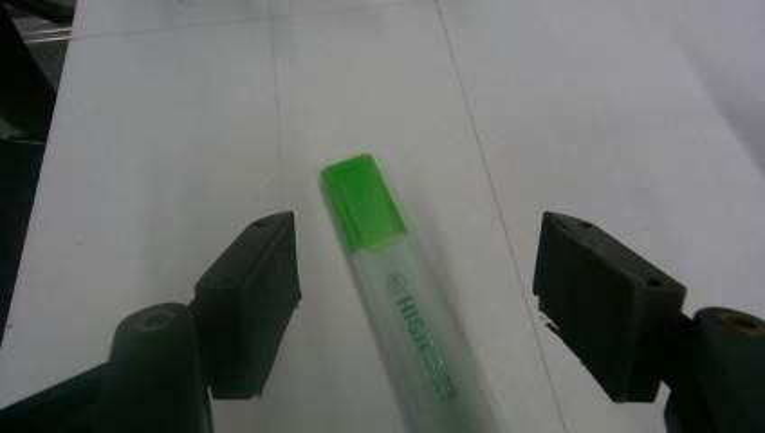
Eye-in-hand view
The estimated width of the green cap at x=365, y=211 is 0.9 inches.
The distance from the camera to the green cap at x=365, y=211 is 6.0 inches.
